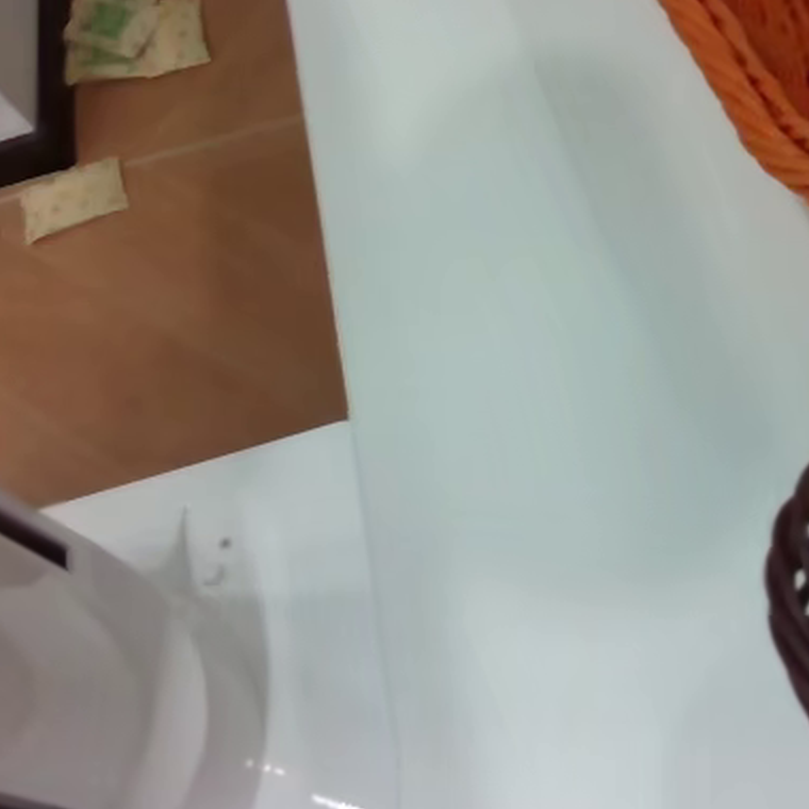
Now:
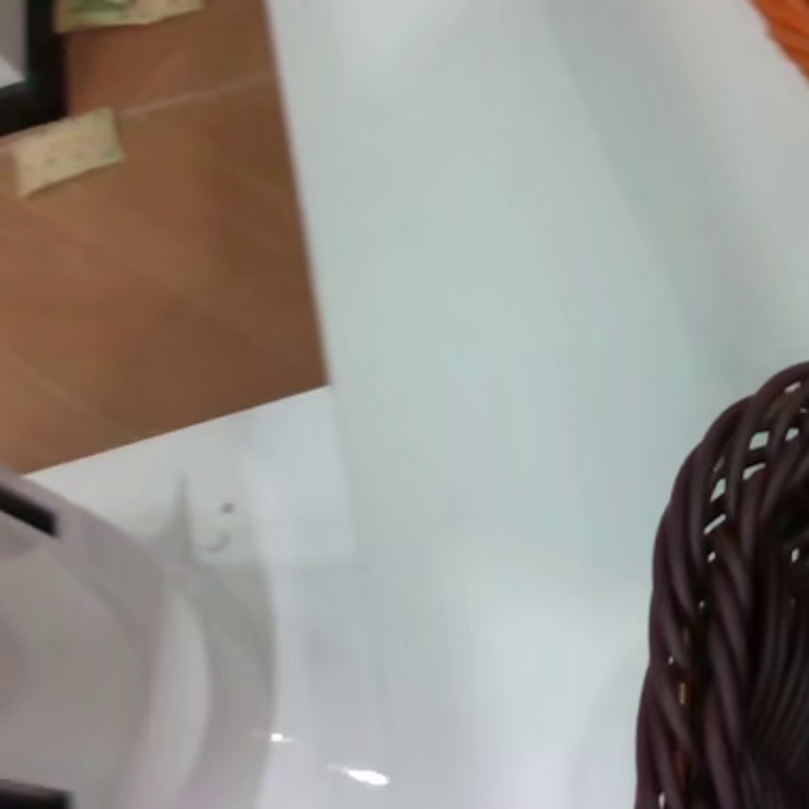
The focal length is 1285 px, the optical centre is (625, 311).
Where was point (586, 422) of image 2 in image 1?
[572, 455]
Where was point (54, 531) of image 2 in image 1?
[65, 563]
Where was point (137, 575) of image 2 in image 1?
[140, 606]
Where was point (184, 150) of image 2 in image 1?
[187, 198]
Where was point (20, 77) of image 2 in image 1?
[30, 128]
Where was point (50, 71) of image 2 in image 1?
[59, 122]
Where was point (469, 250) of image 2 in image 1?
[471, 302]
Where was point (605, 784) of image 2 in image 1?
[584, 769]
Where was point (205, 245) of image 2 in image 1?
[205, 291]
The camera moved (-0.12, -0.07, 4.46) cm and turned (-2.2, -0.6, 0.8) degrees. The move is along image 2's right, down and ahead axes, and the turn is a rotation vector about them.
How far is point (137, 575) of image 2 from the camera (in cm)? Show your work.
Same point in image 1: (140, 606)
Lens distortion: small
Without the rotation = (140, 606) rotated by (2.2, 0.6, -0.8) degrees = (163, 560)
Shift in x = 163 - 137 = 26 px
Pixels from centre = 163 - 625 = -462 px
Depth = (focal length * move right - pixels from centre * move ahead) / shift = (1285 * (-0.12) - (-462) * 4.46) / 26 = (-154.2 - (-2060.52)) / 26 = 1906.32 / 26 = 73.3 cm
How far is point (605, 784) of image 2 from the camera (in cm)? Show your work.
Same point in image 1: (584, 769)
Lens distortion: small
Without the rotation = (584, 769) rotated by (2.2, 0.6, -0.8) degrees = (604, 714)
Shift in y = 714 - 784 = -70 px
Pixels from centre = 714 - 311 = 403 px
Depth = (focal length * move down - pixels from centre * move ahead) / shift = (1285 * (-0.07) - 403 * 4.46) / (-70) = (-89.95 - 1797.38) / (-70) = -1887.33 / (-70) = 27.0 cm
